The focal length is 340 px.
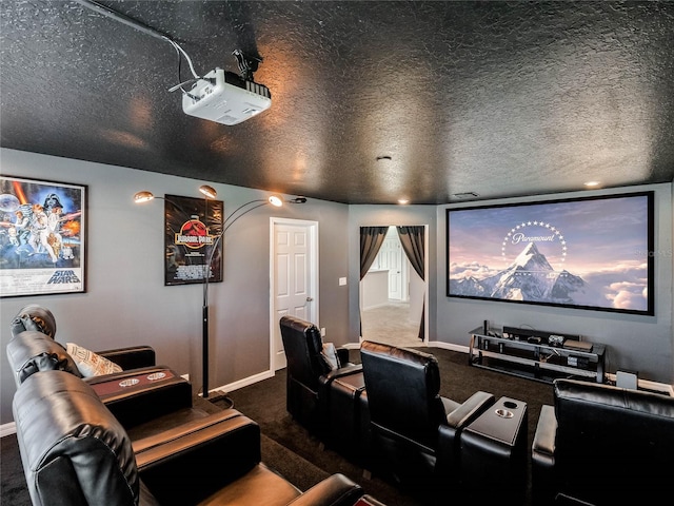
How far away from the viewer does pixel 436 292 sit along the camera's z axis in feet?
19.2

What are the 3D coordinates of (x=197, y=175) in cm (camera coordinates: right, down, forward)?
(-151, -84, 363)

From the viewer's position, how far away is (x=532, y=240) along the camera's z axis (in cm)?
479

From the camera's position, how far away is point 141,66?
147cm

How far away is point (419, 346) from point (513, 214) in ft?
8.68

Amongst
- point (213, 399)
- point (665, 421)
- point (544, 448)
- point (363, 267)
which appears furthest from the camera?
point (363, 267)

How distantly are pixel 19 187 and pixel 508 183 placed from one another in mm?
4796

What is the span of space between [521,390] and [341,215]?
3.53 metres

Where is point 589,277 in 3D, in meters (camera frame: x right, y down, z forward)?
(3.28, 0.32, 4.38)

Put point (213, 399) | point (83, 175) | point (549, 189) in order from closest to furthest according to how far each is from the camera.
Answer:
point (83, 175)
point (213, 399)
point (549, 189)

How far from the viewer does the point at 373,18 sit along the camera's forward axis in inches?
45.9

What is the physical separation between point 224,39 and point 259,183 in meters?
2.85

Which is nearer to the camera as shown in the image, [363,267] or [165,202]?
[165,202]

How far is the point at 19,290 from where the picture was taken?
2.70m

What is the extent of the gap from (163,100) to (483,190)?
392 cm

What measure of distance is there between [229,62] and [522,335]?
4831 millimetres

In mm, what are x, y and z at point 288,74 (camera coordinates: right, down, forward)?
(-224, -816, 1538)

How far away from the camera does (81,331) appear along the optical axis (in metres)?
3.02

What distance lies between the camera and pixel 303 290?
5.16 meters

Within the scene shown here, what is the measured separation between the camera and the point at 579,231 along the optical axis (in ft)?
14.5

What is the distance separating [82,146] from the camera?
2.61 m

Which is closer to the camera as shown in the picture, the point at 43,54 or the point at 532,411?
the point at 43,54
